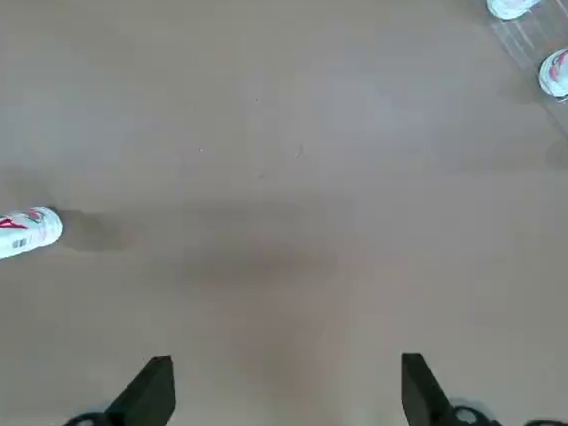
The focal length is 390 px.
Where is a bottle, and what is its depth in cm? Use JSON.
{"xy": [21, 233], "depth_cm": 56.8}
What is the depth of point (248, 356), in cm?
69.2
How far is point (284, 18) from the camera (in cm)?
58.3
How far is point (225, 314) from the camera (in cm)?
67.9
